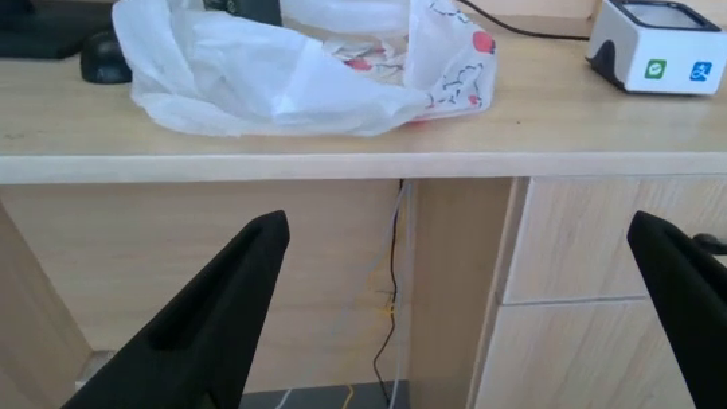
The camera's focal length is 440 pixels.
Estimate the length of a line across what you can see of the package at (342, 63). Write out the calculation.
True span ≈ 28.1 cm
Edge pixels: (129, 63), (496, 63)
Apparent span = 496 - 129 = 367 px
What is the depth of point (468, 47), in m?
0.37
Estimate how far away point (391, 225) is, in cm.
86.2
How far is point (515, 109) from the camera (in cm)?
36.2
